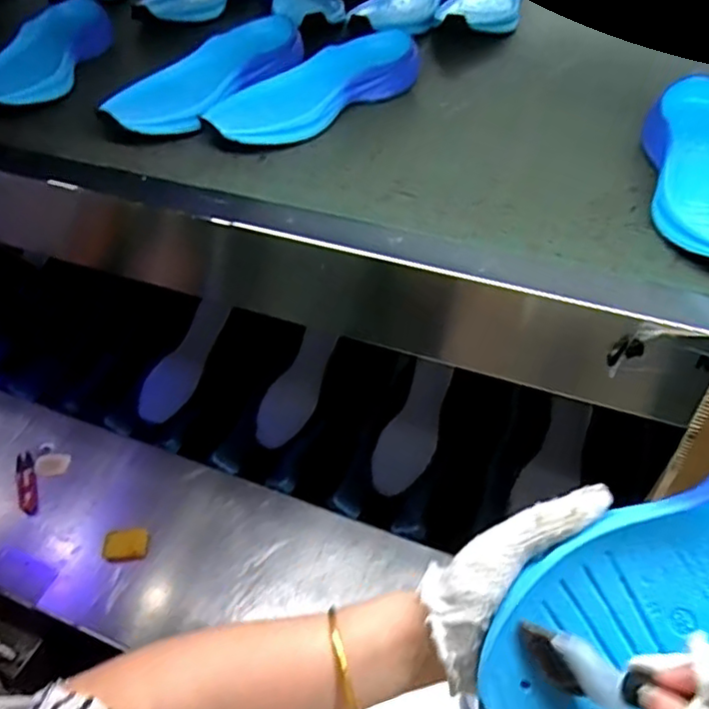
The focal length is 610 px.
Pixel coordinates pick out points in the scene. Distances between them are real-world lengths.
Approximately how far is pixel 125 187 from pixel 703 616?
601mm

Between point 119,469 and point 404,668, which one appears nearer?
point 404,668

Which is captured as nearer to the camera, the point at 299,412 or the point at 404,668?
the point at 404,668

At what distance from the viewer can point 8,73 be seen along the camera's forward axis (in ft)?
2.247

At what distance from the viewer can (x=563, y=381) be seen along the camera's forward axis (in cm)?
89.2

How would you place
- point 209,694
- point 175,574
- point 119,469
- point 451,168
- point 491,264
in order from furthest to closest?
1. point 119,469
2. point 175,574
3. point 451,168
4. point 491,264
5. point 209,694

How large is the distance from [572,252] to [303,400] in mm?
557

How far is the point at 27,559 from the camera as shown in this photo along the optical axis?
76.1 cm

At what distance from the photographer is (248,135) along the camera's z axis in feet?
1.890

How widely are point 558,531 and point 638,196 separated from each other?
12.53 inches

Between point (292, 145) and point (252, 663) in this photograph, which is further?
point (292, 145)

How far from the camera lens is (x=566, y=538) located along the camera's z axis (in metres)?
0.334

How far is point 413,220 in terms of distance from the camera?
49.9cm

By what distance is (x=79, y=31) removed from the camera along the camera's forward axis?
767 millimetres

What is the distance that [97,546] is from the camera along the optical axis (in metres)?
0.772

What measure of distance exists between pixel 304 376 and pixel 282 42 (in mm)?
469

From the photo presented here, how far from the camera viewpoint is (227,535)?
0.767m

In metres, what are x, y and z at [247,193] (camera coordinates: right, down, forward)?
(-0.094, -0.142, 0.535)

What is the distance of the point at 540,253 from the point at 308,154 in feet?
0.823

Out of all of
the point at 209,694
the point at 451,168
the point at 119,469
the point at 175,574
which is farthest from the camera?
the point at 119,469

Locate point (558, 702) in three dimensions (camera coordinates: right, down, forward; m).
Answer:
(0.109, 0.186, 0.325)

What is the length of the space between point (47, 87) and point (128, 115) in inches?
6.48

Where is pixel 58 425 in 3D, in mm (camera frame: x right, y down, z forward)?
(-444, 107, 913)
